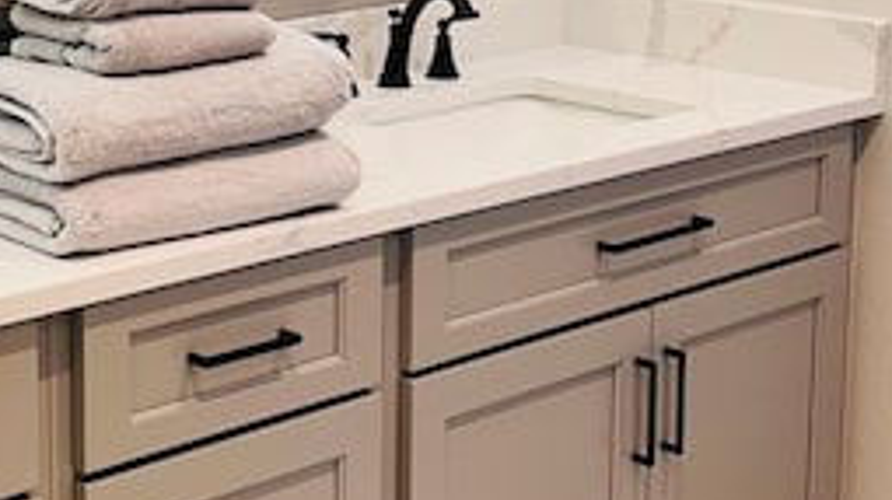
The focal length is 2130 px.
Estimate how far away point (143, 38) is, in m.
2.19
